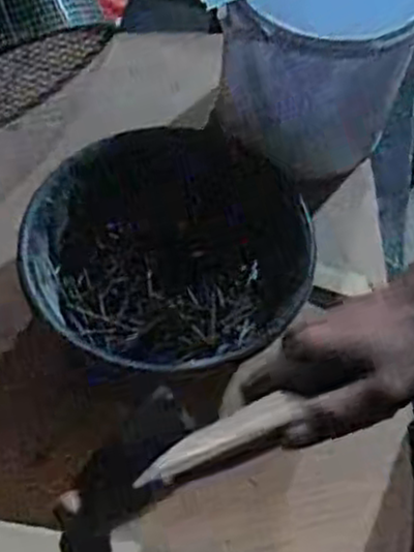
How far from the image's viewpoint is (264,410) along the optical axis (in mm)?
420

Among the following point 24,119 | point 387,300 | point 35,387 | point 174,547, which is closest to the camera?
point 387,300

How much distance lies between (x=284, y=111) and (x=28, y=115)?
0.291 meters

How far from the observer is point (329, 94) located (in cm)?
65.4

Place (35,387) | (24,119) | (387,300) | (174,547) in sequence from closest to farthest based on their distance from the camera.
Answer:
(387,300), (174,547), (35,387), (24,119)

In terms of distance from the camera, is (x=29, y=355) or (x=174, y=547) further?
(x=29, y=355)

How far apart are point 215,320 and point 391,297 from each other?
0.685 feet

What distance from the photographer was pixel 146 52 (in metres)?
0.842

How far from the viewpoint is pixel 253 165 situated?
0.704m

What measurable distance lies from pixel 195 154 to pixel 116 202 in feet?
0.286

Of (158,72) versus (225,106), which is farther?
(158,72)

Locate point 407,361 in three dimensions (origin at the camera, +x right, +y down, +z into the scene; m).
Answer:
(0.113, 0.048, 0.443)

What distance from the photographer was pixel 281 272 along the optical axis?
664 millimetres

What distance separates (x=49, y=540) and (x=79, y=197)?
297 millimetres

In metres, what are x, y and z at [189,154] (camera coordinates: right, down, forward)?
(-0.016, -0.113, 0.700)

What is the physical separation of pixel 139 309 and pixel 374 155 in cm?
31.5

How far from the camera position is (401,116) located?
2.693 ft

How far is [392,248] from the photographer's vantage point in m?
0.755

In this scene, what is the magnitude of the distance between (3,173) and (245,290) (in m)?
0.291

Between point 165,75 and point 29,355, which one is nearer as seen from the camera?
point 29,355

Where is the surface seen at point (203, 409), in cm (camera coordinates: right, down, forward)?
(-0.4, 11.4, 65.2)

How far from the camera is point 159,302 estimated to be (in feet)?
2.136

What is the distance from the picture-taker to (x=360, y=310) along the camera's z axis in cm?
46.3
